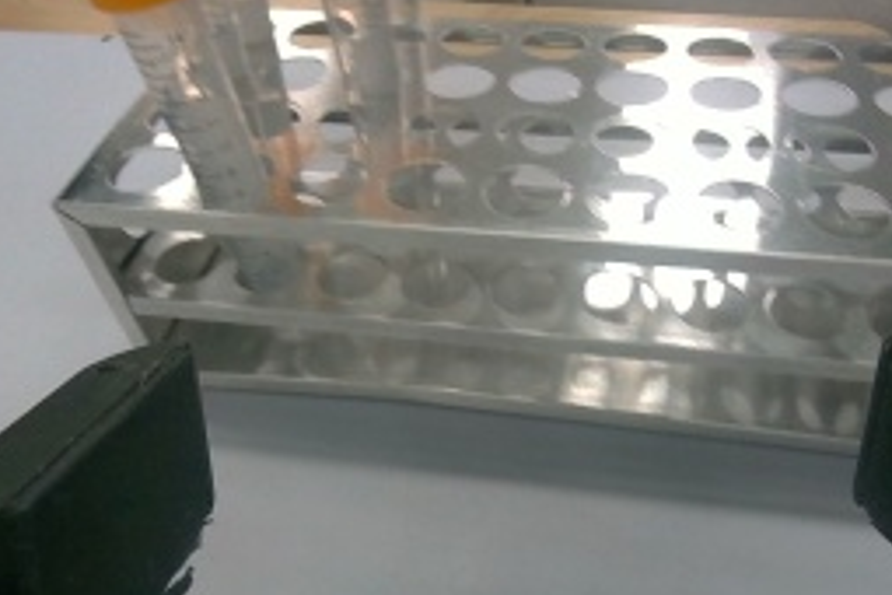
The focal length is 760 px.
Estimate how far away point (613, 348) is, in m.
0.18
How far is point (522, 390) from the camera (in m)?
0.20
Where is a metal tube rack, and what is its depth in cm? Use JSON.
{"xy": [687, 204], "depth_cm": 16.8}
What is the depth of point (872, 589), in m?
0.19
